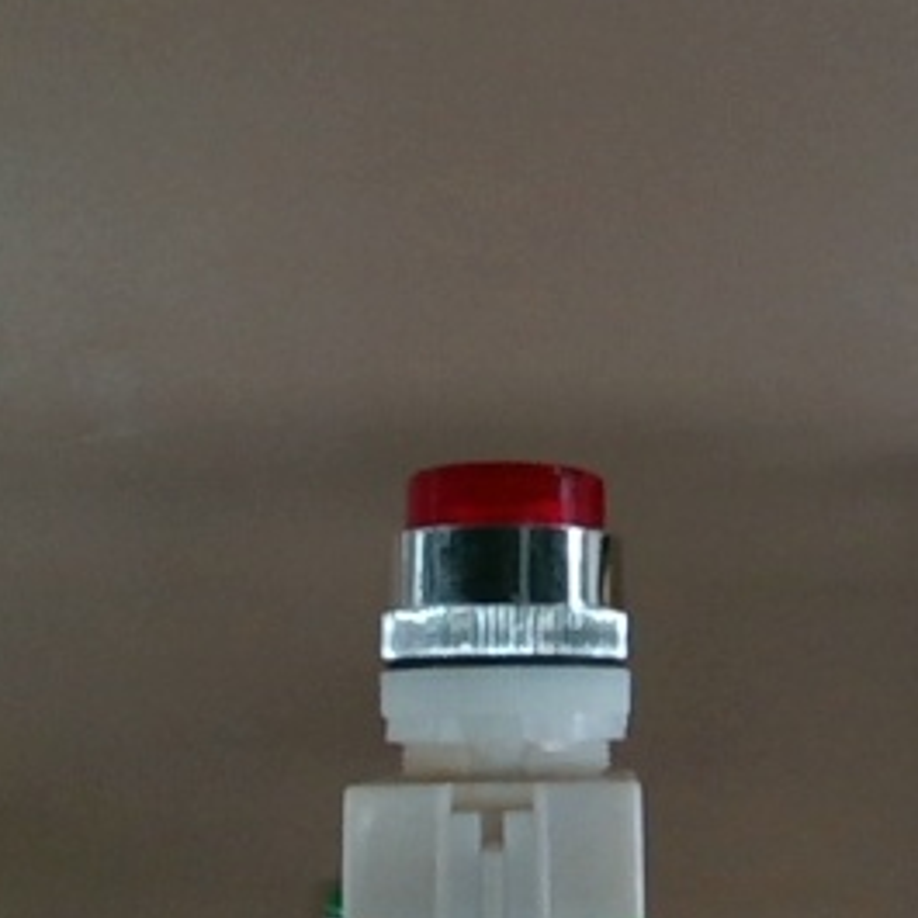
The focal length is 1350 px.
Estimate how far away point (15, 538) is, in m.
0.463
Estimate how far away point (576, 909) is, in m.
0.142
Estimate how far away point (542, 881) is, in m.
0.139
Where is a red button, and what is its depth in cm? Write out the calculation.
Pixel: (490, 490)
Endpoints: (410, 495), (604, 495)
Size in pixels = 604 − 410 = 194 px
Physical size ≈ 2.2 cm
Depth = focal length × physical size / size in pixels = 1350 × 2.2 / 194 = 15.3 cm
